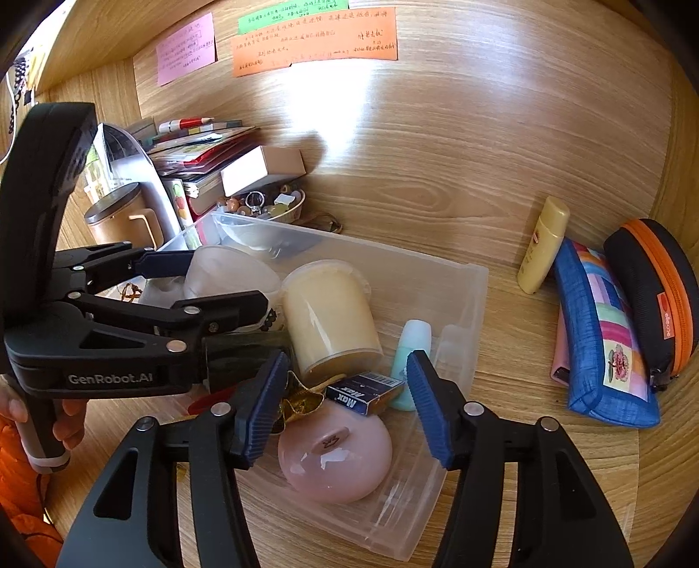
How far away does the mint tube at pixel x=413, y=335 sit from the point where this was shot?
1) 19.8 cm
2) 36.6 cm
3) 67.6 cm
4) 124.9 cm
1
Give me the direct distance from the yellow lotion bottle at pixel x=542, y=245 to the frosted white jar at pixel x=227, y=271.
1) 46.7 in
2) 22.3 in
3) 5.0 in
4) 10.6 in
4
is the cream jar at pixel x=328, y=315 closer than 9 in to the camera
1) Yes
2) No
1
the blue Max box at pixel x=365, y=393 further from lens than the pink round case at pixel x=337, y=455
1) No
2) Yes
2
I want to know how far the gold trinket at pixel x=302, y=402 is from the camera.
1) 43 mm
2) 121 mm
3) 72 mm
2
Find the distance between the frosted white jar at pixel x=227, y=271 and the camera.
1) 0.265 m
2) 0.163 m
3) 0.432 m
2
